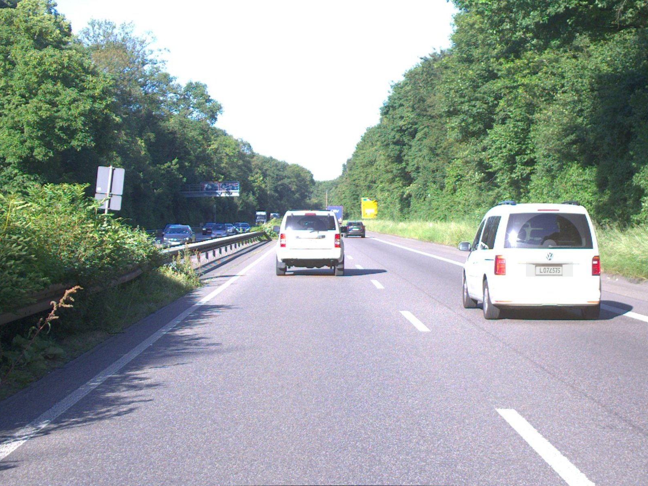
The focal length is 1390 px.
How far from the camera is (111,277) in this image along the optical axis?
18.3m

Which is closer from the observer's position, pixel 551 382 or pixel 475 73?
pixel 551 382

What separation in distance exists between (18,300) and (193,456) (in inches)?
199

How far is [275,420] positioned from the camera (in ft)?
34.3

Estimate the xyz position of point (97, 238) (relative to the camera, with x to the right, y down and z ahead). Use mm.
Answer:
(-2772, -53, 17031)

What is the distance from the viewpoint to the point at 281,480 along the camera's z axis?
26.1ft

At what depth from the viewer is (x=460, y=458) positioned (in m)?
8.81

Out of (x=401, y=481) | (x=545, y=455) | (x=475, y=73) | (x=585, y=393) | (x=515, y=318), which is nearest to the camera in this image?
(x=401, y=481)

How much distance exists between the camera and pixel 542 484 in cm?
803

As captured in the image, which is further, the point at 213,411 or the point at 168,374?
the point at 168,374

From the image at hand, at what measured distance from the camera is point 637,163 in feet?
169

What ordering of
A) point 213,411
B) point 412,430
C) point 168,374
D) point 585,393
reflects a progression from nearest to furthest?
point 412,430
point 213,411
point 585,393
point 168,374

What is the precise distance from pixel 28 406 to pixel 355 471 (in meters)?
3.73

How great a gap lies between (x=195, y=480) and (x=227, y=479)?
0.18 meters

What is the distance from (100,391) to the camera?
11.9 m

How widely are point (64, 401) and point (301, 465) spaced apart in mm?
3440

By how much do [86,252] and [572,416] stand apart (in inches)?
305

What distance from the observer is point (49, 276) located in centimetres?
1355

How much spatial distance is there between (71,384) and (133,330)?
5.78 metres

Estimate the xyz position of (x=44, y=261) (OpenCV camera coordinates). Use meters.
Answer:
(-2.84, 0.18, 14.12)

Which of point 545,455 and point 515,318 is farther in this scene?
point 515,318

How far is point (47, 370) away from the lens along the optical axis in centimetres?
1326

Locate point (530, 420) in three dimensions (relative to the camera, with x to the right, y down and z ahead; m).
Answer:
(1.55, 1.33, 10.42)
